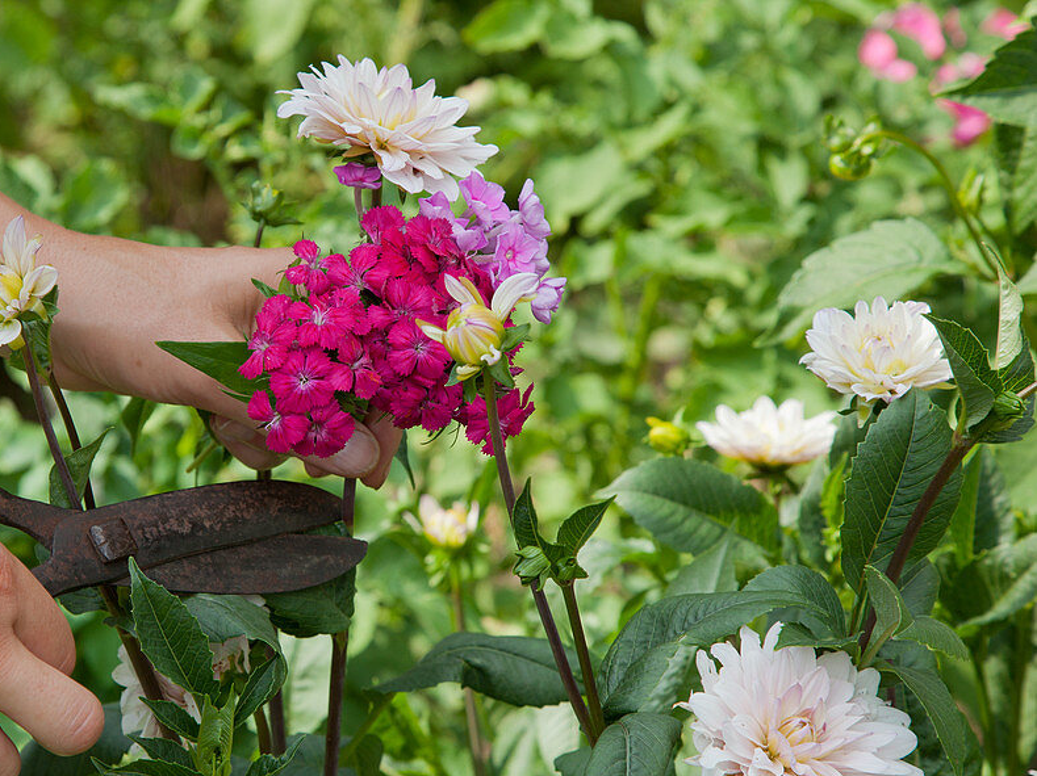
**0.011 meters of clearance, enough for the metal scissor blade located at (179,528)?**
No

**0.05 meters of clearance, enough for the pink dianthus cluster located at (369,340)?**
No

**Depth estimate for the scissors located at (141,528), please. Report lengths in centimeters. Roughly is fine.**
61 centimeters

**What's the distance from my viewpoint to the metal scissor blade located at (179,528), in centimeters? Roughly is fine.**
61 centimeters

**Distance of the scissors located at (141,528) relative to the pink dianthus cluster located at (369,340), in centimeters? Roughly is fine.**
12 centimeters

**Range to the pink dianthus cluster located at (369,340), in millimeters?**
558 millimeters

